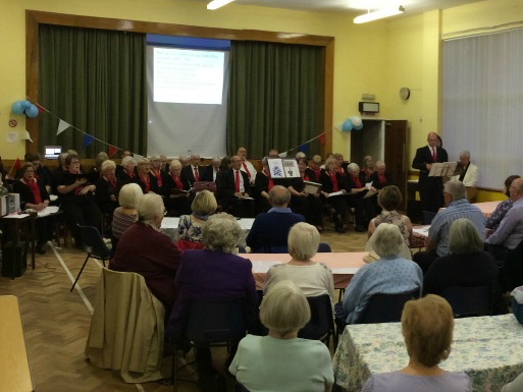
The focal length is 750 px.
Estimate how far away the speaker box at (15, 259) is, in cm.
777.3
